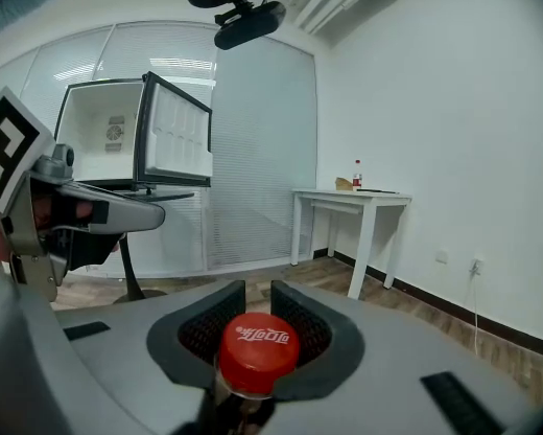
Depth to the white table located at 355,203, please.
About 84.5 centimeters from the camera.
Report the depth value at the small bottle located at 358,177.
Looks like 102.9 centimeters.
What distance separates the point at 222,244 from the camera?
Its depth is about 128.2 centimeters.
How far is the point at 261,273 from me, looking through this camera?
Maybe 135.4 centimeters.
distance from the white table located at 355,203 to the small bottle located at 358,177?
My estimate is 30.8 centimeters.
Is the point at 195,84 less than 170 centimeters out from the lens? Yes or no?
yes
